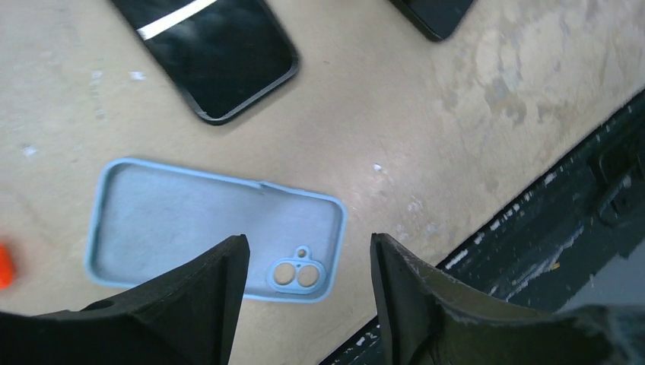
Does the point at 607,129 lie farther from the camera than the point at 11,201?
yes
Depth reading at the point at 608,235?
30.8cm
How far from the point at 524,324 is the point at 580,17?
35.2cm
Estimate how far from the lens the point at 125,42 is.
18.7cm
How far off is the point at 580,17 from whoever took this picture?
28.3cm
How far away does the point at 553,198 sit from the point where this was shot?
29.0cm
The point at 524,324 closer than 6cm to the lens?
yes
